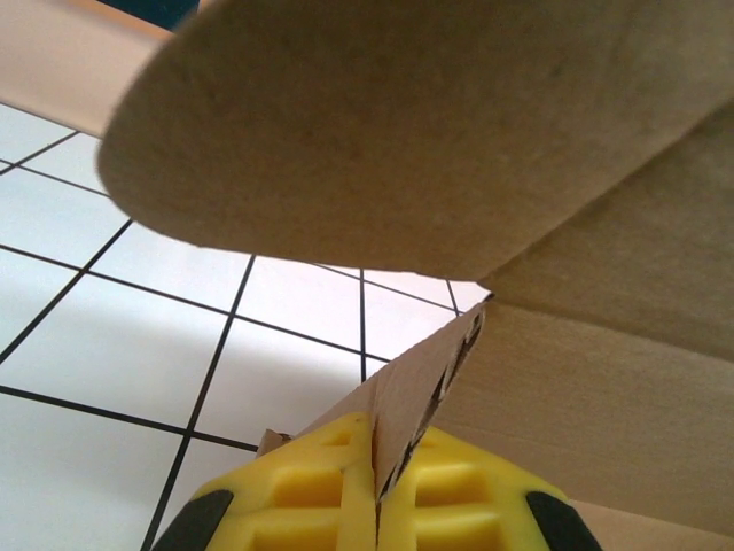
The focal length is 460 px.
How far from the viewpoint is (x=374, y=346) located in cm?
35.3

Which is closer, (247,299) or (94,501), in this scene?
(94,501)

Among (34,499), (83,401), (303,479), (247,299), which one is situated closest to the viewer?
(303,479)

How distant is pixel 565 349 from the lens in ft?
0.310

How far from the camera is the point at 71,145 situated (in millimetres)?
415

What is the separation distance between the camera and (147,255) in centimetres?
33.4

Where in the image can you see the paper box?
[459,138]

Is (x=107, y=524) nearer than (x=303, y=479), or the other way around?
(x=303, y=479)

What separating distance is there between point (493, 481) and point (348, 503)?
2.2 centimetres

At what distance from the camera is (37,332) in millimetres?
247

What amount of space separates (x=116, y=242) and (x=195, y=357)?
12.2cm

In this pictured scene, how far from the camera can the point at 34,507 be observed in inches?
7.20

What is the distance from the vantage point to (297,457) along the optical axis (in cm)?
7.4

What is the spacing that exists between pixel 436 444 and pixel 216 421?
0.647ft

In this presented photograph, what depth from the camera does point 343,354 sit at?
33.2cm

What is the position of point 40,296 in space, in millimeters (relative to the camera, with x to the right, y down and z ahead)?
(-193, 11, 267)

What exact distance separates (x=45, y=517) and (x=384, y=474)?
18.7cm

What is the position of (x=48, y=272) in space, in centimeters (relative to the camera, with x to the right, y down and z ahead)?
(-20.0, -0.3, 28.5)
